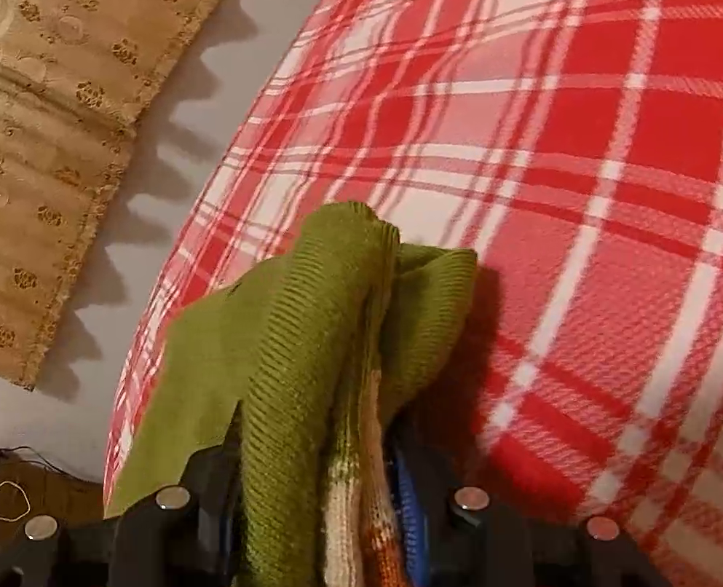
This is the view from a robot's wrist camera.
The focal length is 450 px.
What's the distance to the green sweater @ x=312, y=363 from the camera position, in m? No need to be exact.

0.09

How far back from the lens is the spot at x=636, y=411, in m? No need to be exact.

0.09

Give the depth of the spot at x=92, y=123 relative to the camera. In m, please. No need to be exact.

0.95

Is it the spot at x=18, y=515 or the spot at x=351, y=11 that's closer to the camera?

spot at x=351, y=11

what depth is the spot at x=131, y=138 at
In m, please. No need to be exact.

1.03

